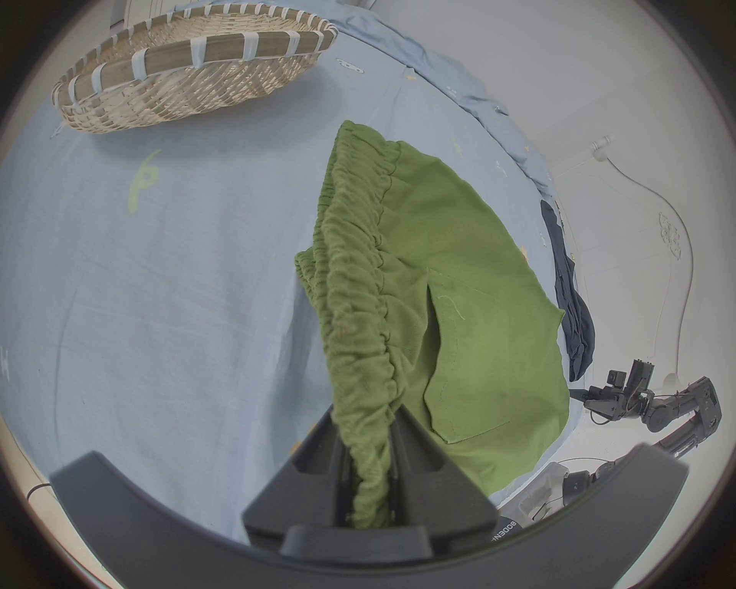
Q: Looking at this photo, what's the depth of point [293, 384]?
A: Point [293, 384] sits about 10.3cm away.
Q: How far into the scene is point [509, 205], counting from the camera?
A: Somewhere near 33.6cm.
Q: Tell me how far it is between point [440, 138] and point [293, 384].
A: I get 37.6cm.
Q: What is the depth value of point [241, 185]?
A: About 10.9cm from the camera.
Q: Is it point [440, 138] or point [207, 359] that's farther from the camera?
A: That's point [440, 138].
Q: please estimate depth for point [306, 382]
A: 10.7cm.
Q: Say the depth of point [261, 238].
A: Estimated at 11.0cm.
